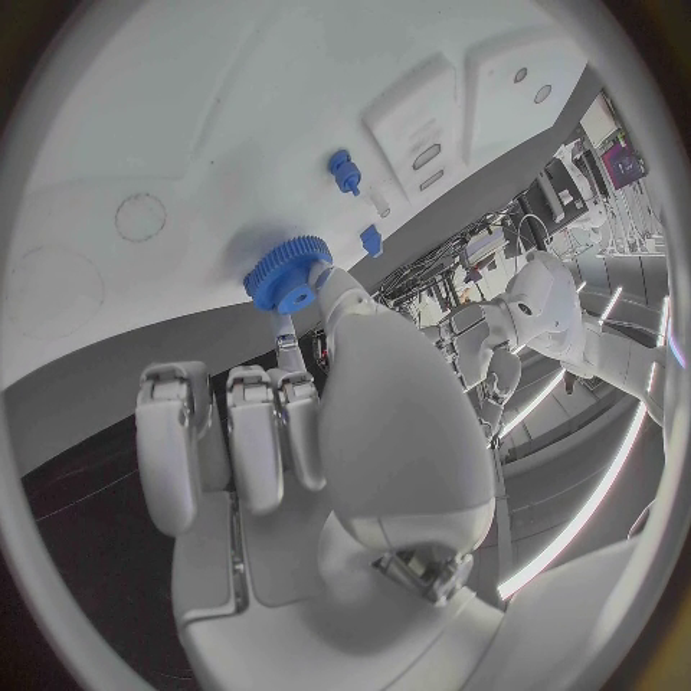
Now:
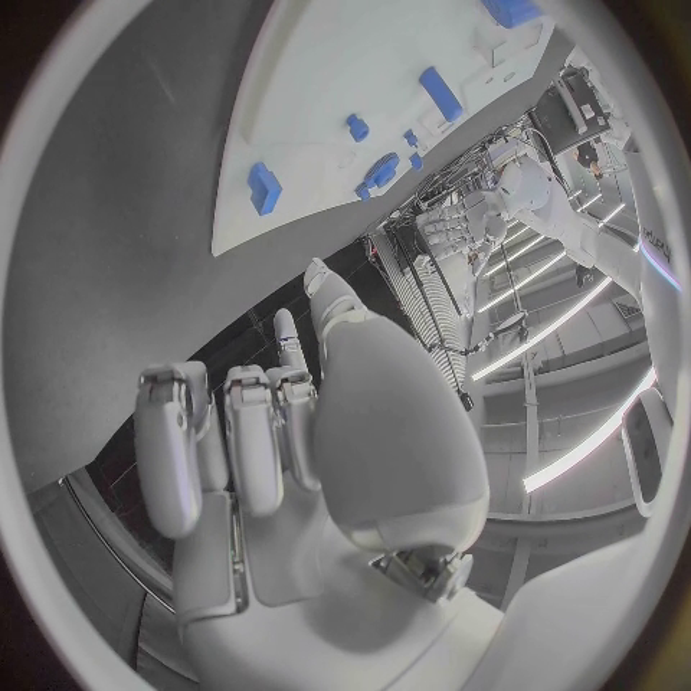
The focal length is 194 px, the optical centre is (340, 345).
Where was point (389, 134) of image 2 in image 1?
[265, 138]
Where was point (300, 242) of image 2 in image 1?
[175, 354]
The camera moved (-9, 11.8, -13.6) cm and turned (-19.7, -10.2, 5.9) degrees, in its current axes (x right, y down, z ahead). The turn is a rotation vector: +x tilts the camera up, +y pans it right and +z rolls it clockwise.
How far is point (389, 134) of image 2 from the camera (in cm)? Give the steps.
Match in image 1: (265, 138)
Lens distortion: too large to triangulate
Estimated depth ≈ 17.6 cm
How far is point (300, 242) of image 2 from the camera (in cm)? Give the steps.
Match in image 1: (175, 354)
Lens distortion: too large to triangulate
Estimated depth ≈ 35.3 cm
